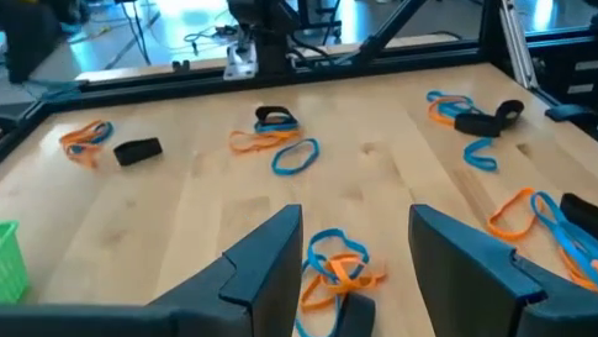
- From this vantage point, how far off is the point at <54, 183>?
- 47.9 cm.
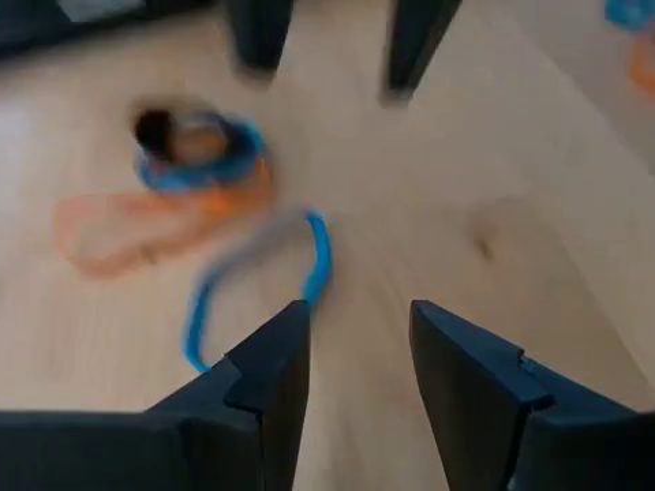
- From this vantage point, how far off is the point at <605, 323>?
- 13.6 cm.
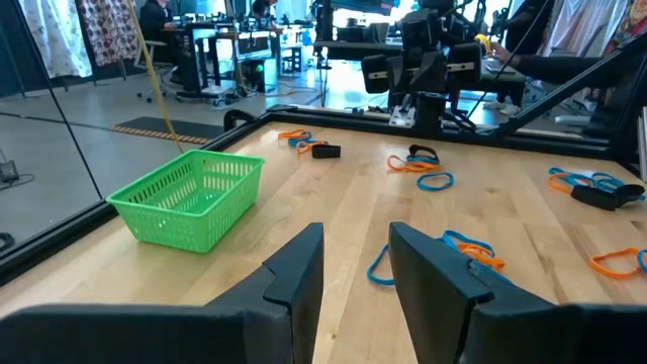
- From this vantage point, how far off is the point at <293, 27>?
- 415.1 cm.
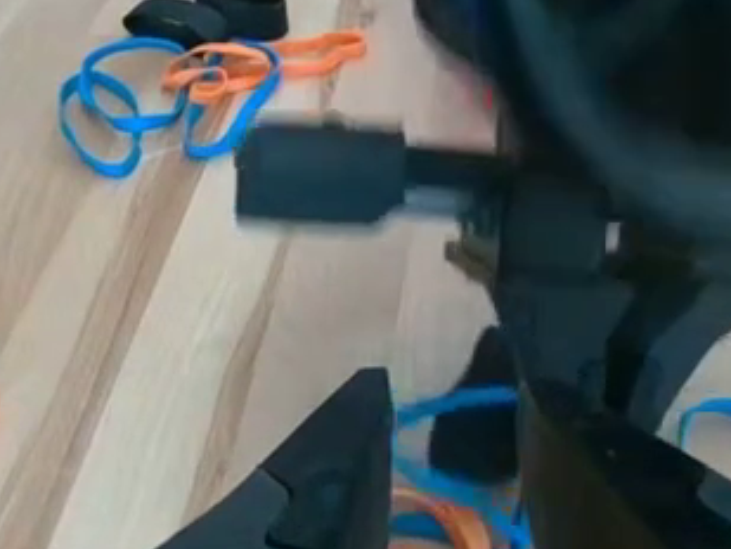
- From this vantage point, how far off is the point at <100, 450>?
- 25.2 cm.
